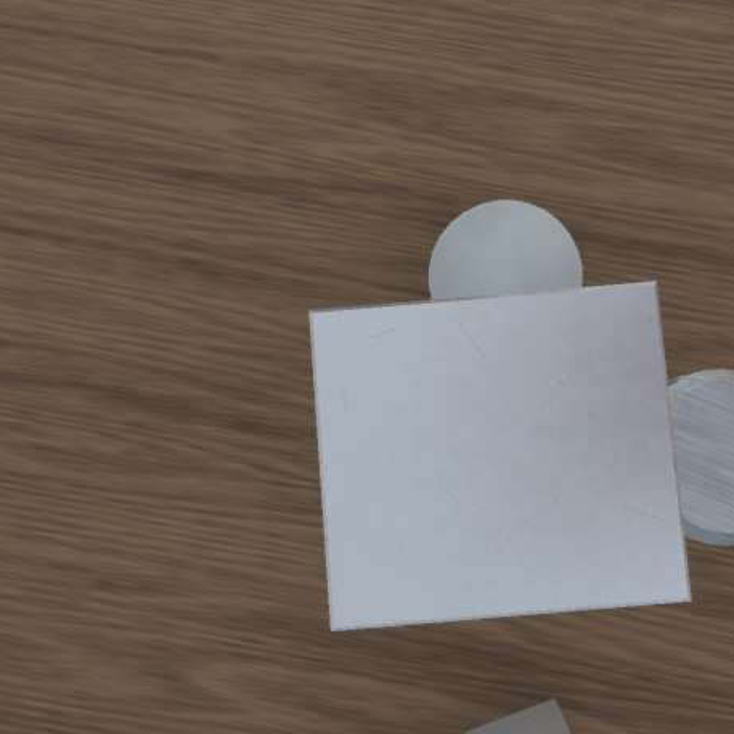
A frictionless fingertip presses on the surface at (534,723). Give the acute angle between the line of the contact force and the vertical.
Approx. 90 deg.
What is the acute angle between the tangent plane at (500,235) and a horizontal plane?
Approx. 22 deg.
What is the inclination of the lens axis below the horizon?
Approx. 83 deg.
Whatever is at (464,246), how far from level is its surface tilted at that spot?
Approx. 38 deg.
